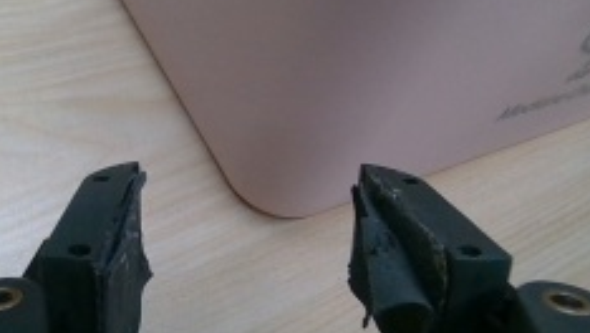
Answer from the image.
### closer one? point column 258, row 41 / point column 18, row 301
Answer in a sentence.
Point column 18, row 301 is closer to the camera.

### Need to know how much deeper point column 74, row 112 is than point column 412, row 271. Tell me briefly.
Around 8.4 centimetres, I think.

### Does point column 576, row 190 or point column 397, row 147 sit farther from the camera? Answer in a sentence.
Point column 576, row 190 is further away.

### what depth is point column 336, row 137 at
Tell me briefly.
Looks like 14.4 centimetres.

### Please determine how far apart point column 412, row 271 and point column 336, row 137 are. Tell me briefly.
Straight line: 6.2 centimetres.

